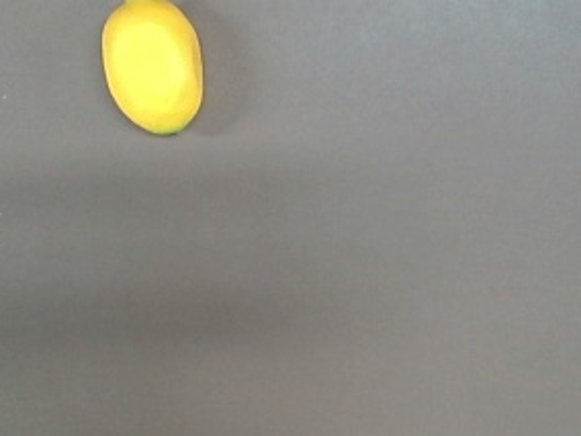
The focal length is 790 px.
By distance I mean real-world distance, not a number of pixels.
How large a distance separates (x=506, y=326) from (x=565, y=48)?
19.8cm

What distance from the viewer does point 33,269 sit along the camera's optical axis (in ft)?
1.90

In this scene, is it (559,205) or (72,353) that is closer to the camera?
(559,205)

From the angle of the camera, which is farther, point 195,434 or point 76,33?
point 195,434

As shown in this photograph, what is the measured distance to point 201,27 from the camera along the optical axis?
53.9cm

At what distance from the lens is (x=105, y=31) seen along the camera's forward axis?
19.60 inches

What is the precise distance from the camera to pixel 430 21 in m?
0.53

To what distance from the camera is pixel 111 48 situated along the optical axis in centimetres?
49.4

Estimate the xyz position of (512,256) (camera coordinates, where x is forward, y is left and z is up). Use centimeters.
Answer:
(55.5, -15.7, -2.8)

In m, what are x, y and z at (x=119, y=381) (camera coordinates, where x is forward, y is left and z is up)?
(0.591, 0.127, -0.122)

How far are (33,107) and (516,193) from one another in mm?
341

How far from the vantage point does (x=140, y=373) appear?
23.20 inches

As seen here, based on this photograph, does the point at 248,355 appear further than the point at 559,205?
Yes

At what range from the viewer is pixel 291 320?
1.883ft

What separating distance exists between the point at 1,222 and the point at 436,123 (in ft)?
1.04

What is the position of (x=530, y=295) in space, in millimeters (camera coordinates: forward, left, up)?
(559, -172, -56)

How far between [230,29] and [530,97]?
20.9 centimetres

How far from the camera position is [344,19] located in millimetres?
532

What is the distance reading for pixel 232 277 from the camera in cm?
57.1

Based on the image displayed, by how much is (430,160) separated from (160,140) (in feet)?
0.62

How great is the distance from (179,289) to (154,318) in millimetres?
29
